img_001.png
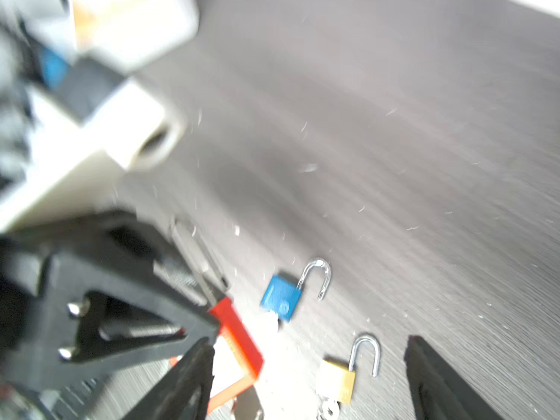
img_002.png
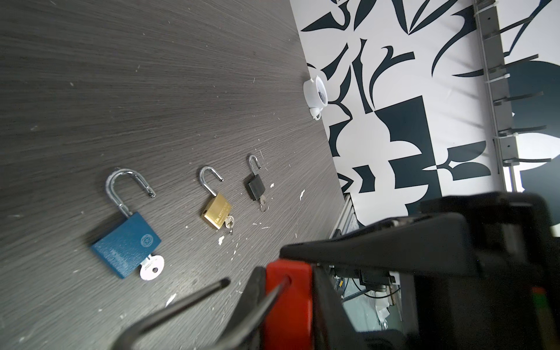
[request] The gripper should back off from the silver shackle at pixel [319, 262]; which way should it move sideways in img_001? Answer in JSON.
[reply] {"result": "left"}
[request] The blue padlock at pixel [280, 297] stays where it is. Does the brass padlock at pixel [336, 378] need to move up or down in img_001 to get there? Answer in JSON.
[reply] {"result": "up"}
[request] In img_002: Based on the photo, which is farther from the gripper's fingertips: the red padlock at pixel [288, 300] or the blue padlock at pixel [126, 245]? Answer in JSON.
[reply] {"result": "blue padlock"}
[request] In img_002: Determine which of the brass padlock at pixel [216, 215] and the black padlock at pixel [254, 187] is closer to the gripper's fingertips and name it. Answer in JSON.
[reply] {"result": "brass padlock"}
